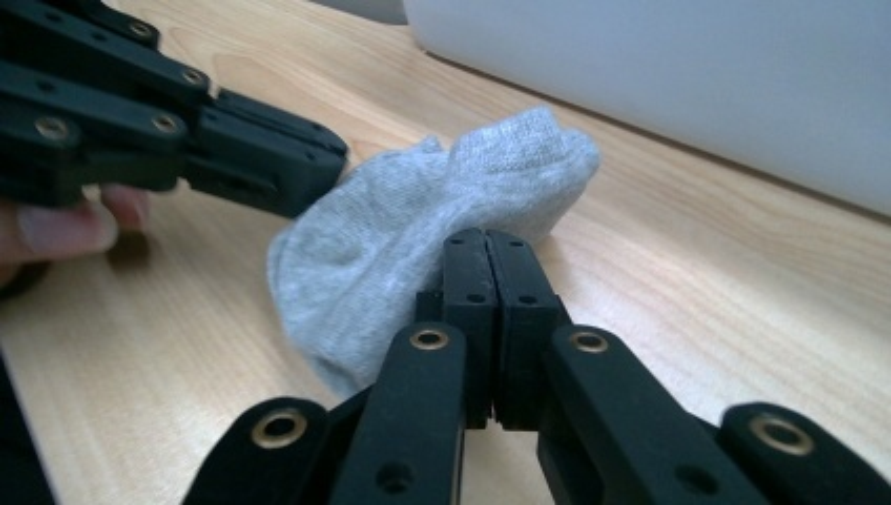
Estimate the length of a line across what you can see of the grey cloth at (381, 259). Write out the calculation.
True span: about 7.4 cm
Edge pixels: (290, 338), (551, 116)
Apparent span = sqrt((551 - 290)^2 + (338 - 116)^2) = 343 px
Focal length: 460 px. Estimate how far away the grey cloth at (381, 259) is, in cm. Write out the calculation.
Depth = focal length * true span / apparent span = 460 * 7.4 / 343 = 9.9 cm
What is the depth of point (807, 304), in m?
0.126
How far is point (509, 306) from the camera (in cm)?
7.3
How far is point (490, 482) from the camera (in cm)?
10.9
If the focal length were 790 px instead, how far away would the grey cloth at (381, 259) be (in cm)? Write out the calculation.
Depth = focal length * true span / apparent span = 790 * 7.4 / 343 = 17.0 cm
